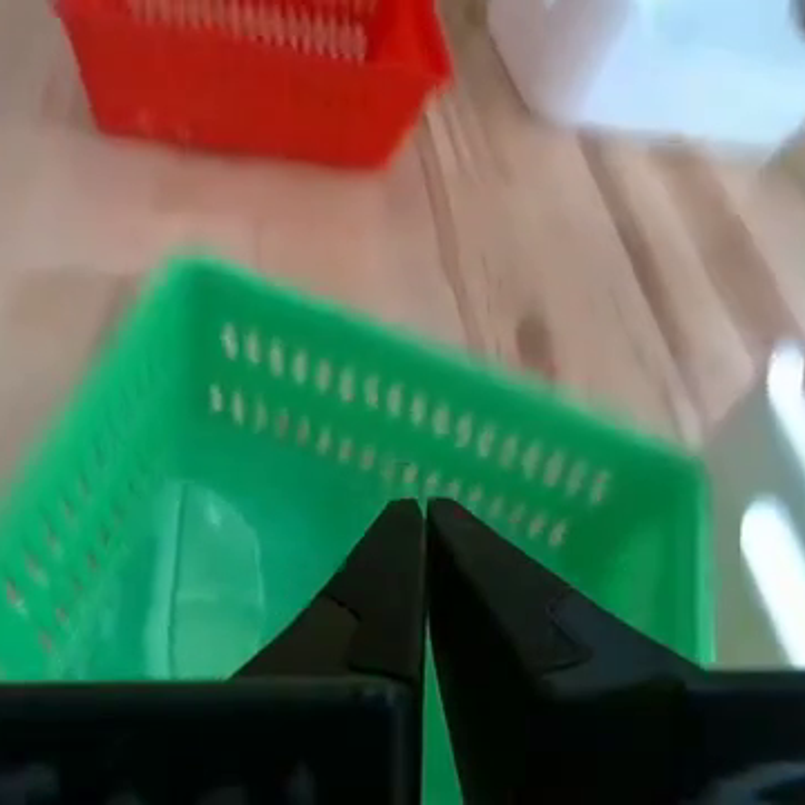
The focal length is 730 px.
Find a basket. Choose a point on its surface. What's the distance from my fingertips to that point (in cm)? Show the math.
Where the fingertips would meet: at (430, 528), depth ≈ 10.9 cm
Basket: at (294, 79), depth ≈ 30.0 cm
Ahead = object depth - fingertip depth = 30.0 - 10.9 = 19.1 cm
Right of the fingertips ≈ -3.8 cm
Down from the fingertips ≈ -15.4 cm
Straight-line distance = sqrt(ahead^2 + right^2 + down^2) = sqrt(19.1^2 + (-3.8)^2 + (-15.4)^2) = 24.8 cm
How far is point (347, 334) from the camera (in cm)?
20.7
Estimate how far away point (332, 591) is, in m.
0.07
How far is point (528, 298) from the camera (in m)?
0.33
